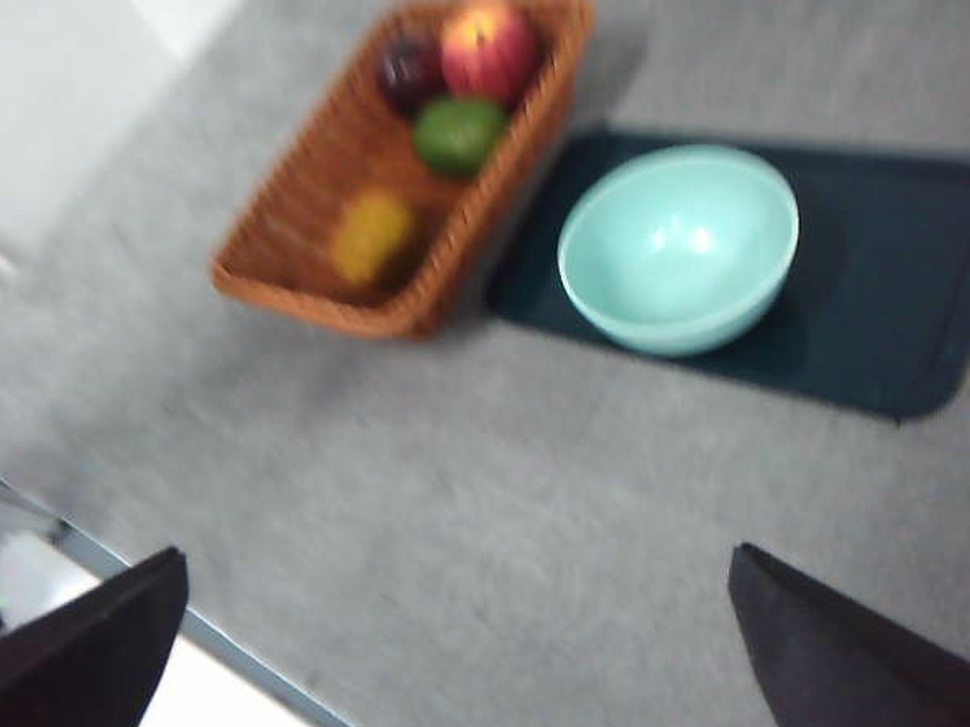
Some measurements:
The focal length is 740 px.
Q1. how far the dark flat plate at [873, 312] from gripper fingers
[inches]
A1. around 13.5 inches

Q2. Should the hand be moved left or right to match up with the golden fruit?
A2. left

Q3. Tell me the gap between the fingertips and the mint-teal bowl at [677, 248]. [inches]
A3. around 14.1 inches

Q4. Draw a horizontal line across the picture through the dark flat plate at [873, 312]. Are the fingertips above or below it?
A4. below

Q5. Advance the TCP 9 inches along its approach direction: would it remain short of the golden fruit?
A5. yes

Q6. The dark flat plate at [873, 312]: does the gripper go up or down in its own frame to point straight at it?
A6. down

